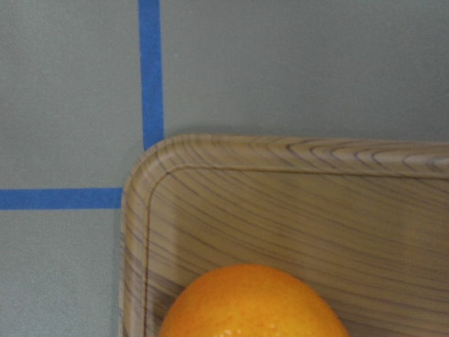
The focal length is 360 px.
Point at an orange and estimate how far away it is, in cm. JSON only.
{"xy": [242, 310], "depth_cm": 12.3}
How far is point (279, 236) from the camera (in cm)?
15.2
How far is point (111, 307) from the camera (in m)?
0.17
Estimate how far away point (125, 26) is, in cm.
16.6
